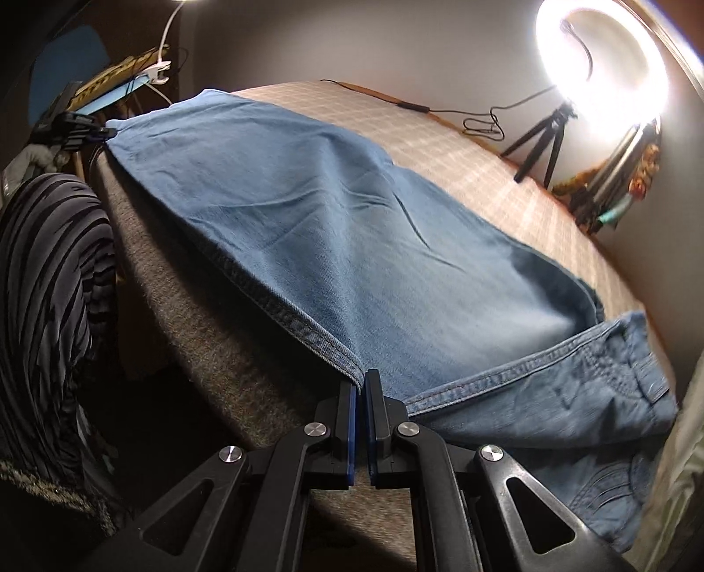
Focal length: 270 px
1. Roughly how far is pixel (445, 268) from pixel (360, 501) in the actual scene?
15.8 centimeters.
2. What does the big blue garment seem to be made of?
Denim fabric
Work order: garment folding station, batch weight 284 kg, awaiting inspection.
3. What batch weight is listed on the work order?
284 kg
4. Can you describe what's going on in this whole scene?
A pair of blue jeans is stretched out across a cloth-covered surface, with a black gripper in the foreground holding its near edge. Another dark gripping device is at the far left end of the jeans, near someone or something draped in dark, striped fabric. A bright ring light on a small tripod shines from the upper right.
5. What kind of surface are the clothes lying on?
They are lying on a flat surface covered with a pale, checked cloth and what looks like a coarse brownish fabric along the near side.
